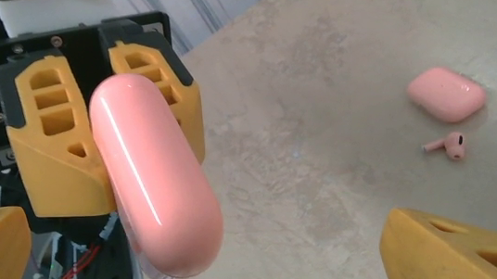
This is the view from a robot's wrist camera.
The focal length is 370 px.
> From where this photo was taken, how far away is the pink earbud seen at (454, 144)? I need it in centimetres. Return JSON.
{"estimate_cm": 30.3}
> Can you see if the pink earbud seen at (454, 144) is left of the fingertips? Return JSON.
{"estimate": false}
